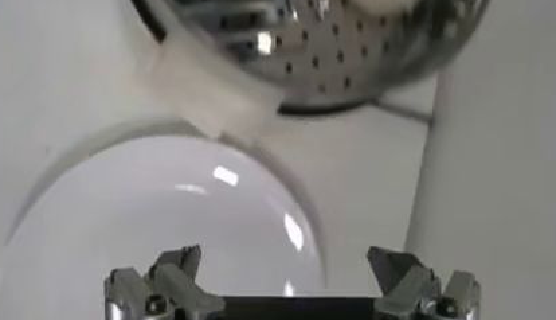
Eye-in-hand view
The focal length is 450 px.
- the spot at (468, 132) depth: 552 mm.
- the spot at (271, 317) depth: 157 mm.
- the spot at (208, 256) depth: 465 mm.
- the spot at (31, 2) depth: 433 mm.
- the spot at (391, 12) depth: 387 mm.
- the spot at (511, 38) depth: 549 mm.
